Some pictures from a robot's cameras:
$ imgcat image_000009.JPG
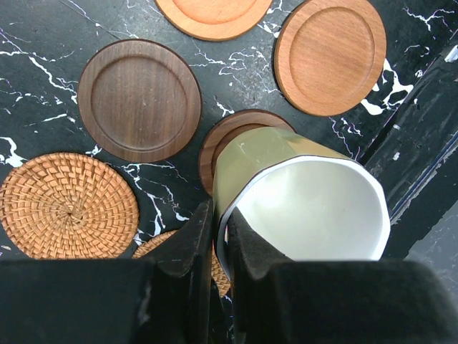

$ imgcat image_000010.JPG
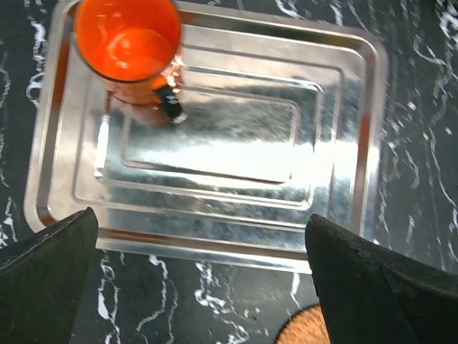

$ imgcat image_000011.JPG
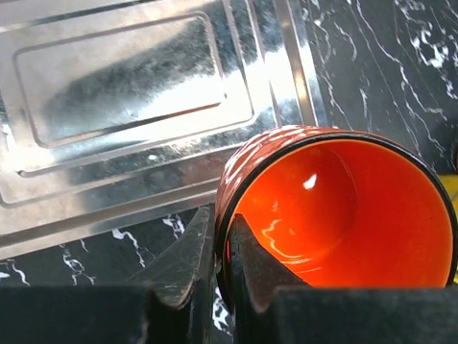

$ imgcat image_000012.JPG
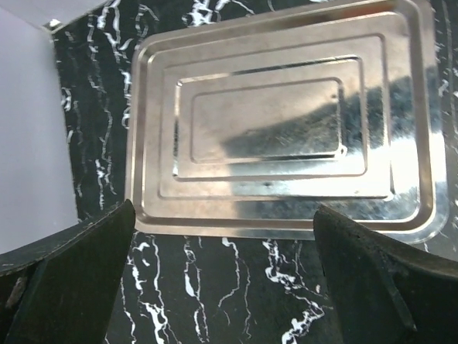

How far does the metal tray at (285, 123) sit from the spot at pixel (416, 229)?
approx. 16.5 centimetres

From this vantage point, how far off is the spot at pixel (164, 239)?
approx. 37.1 centimetres

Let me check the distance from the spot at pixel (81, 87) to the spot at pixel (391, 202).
approx. 43.3 centimetres

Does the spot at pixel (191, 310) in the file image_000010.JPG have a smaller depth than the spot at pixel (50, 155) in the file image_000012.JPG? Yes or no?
yes

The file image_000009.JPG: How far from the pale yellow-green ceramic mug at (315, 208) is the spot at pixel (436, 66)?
approx. 18.2 centimetres

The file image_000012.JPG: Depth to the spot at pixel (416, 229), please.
approx. 28.1 centimetres

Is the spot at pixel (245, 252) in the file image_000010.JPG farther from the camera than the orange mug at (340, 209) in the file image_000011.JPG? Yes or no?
yes

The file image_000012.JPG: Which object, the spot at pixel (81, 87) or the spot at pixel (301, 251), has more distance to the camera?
the spot at pixel (81, 87)

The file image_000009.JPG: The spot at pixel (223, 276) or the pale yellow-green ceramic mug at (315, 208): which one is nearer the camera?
the pale yellow-green ceramic mug at (315, 208)

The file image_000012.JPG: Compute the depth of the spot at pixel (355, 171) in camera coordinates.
approx. 31.1 centimetres

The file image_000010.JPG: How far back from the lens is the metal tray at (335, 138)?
approx. 38.0 centimetres

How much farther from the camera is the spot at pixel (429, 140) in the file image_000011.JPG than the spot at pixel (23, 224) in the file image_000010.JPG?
5.3 centimetres

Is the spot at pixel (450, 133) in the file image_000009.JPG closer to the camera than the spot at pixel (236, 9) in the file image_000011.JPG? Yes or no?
yes

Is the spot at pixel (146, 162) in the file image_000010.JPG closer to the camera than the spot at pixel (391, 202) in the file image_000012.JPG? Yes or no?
no

